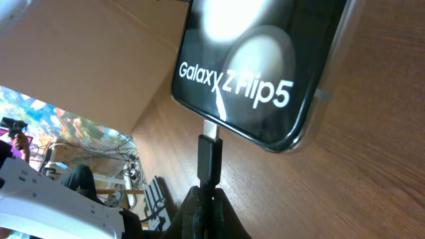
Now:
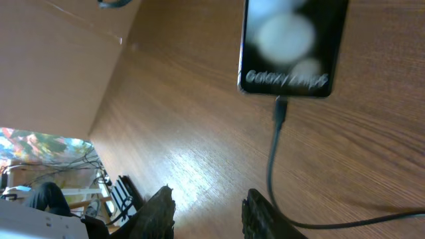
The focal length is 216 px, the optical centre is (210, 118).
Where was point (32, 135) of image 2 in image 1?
[78, 119]
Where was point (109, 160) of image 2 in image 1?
[148, 158]
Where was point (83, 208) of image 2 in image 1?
[107, 195]
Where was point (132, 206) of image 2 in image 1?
[164, 209]
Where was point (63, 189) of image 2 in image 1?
[94, 174]
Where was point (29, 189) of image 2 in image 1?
[66, 167]
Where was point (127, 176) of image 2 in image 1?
[162, 178]
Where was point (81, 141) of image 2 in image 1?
[117, 133]
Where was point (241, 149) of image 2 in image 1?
[284, 178]
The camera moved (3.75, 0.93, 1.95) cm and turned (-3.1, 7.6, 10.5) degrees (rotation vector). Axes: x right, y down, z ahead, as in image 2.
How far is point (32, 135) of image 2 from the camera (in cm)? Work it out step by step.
Match in image 1: (78, 119)
Lens distortion: small
With the camera's turn undone = (78, 119) rotated by (3.1, -7.6, -10.5) degrees = (37, 136)
Parallax in x = 37 - 32 = 5 px, too small to triangulate
Depth ≈ 194.7 cm
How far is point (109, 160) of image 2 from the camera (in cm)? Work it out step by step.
Match in image 1: (148, 158)
Lens distortion: small
With the camera's turn undone = (148, 158) rotated by (3.1, -7.6, -10.5) degrees = (124, 161)
Parallax in x = 124 - 109 = 15 px
Pixels from centre = 124 - 210 = -86 px
Depth = (focal length · move right - pixels from centre · move ahead) / parallax = (216 · 3.75 - (-86) · 1.95) / 15 = (810 - (-167.7)) / 15 = 977.7 / 15 = 65.2 cm
